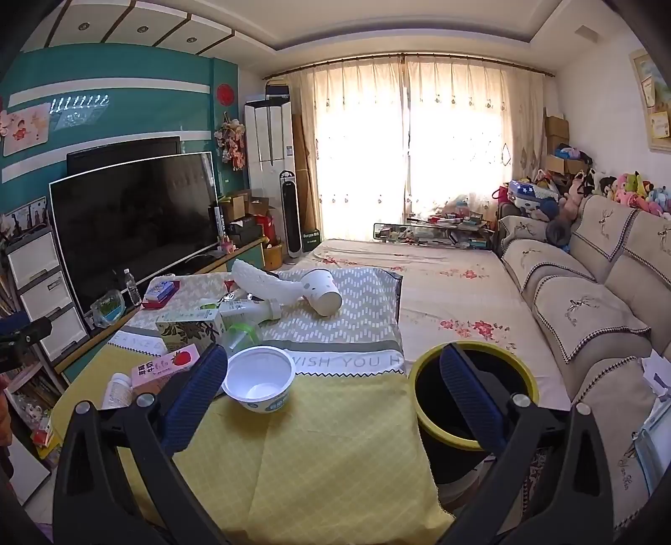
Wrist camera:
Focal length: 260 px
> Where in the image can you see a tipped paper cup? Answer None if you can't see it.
<323, 294>
